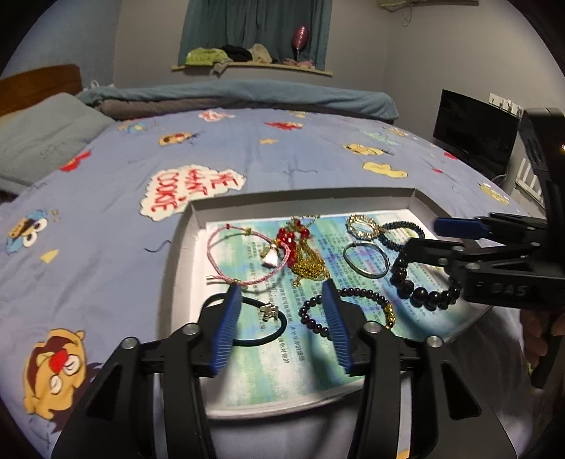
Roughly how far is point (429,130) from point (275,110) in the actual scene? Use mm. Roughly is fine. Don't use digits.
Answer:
one thousand four hundred twenty-two millimetres
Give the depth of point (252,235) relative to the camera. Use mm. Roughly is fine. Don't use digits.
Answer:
two hundred thirteen millimetres
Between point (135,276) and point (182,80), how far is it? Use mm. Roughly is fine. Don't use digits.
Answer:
two thousand one hundred eighty millimetres
